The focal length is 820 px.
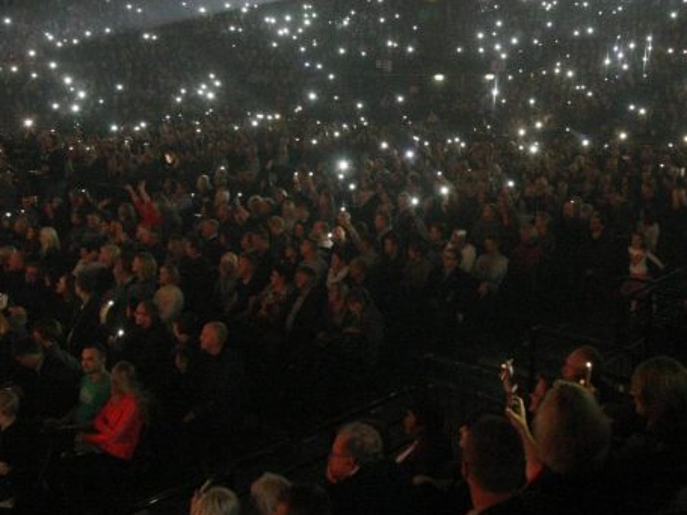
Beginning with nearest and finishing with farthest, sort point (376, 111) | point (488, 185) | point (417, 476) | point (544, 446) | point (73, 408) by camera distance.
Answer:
point (544, 446) → point (417, 476) → point (73, 408) → point (488, 185) → point (376, 111)

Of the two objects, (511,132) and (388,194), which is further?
(511,132)

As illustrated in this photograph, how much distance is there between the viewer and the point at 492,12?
110 feet

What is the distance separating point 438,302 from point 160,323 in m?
2.77

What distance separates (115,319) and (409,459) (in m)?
4.87

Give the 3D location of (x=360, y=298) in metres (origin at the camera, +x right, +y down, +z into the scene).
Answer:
(0.18, 0.37, 7.64)

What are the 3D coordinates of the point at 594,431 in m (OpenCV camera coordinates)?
(0.88, 0.61, 2.79)

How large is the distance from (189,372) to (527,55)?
2831cm

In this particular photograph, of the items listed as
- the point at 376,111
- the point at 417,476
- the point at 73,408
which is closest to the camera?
the point at 417,476

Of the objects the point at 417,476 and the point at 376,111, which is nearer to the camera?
the point at 417,476

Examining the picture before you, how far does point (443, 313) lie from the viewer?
28.5 ft

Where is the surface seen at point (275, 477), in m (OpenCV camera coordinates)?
(-0.31, 1.07, 4.12)

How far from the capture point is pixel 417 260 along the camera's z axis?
8.90 meters

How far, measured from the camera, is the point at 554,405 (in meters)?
2.86

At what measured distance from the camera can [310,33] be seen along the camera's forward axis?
33.6 m

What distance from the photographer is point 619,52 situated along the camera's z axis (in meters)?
30.4

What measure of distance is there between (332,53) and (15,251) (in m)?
24.7

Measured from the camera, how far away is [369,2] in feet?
113

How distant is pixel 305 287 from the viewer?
8.20 metres

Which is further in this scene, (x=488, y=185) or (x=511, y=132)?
(x=511, y=132)

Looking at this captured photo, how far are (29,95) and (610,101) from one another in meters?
17.4

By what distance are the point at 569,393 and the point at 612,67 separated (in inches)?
1139

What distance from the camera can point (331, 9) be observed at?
34203mm
